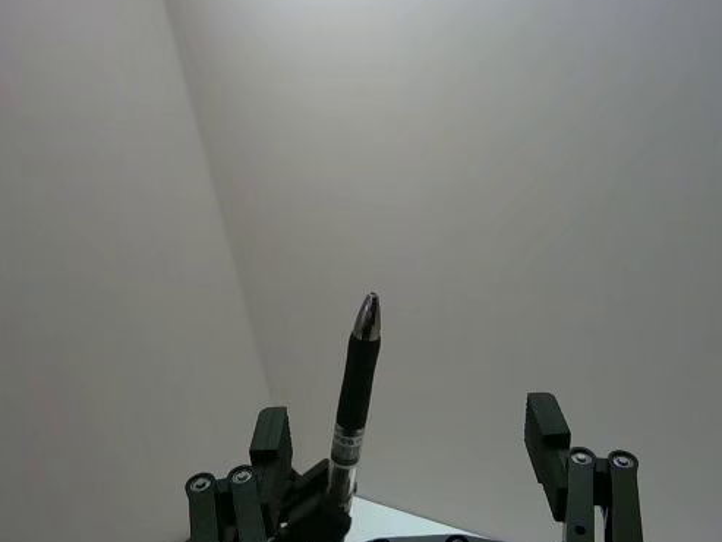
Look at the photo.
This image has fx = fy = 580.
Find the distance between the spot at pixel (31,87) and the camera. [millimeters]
Approx. 706 mm
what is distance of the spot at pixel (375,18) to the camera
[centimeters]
Approx. 60 cm
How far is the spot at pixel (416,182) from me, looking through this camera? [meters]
Approx. 0.63 m
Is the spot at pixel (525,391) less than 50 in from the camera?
Yes
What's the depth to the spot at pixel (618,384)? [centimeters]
Approx. 52 cm
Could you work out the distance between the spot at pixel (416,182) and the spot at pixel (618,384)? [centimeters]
Approx. 29 cm
